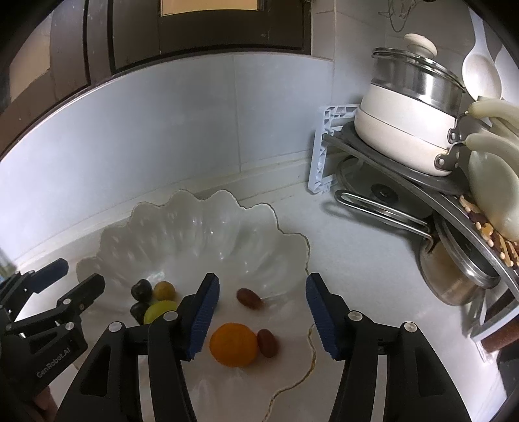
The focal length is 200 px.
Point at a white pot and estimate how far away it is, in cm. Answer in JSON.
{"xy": [405, 129], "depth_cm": 16.9}
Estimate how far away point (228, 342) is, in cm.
15.2
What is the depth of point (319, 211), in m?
0.33
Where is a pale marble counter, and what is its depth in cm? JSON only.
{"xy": [356, 269], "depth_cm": 25.0}
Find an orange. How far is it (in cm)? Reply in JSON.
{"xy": [234, 344], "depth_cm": 15.0}
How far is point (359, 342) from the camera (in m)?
0.06
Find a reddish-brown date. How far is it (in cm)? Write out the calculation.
Position in the image: (248, 298)
Edge pixels: (237, 290), (262, 308)
Size in the image = √((262 − 237)² + (308 − 290)²) = 31 px
True size ≈ 3.4 cm
Depth = focal length × true size / size in the image = 200 × 3.4 / 31 = 21.9 cm
